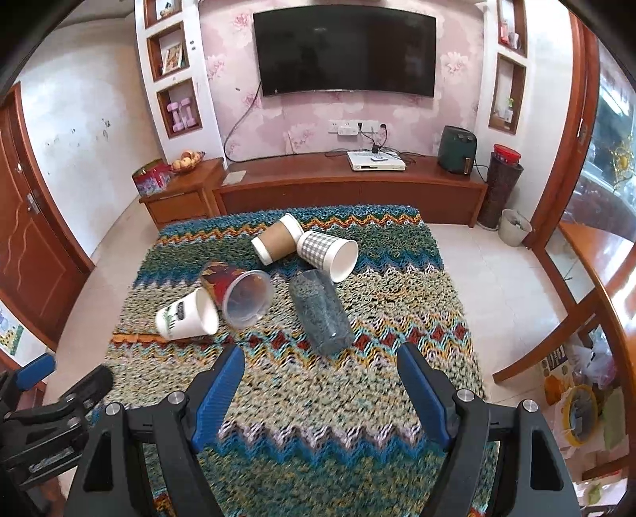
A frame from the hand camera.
grey translucent tumbler position in the image:
320,312
brown sleeved paper cup position in the image:
278,239
depth reading for pixel 362,162:
129.9 cm.
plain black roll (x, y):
Not in the image.
grey checked paper cup (x, y):
326,253
depth gap pixel 367,178 vs pixel 503,342:
31.3 cm.
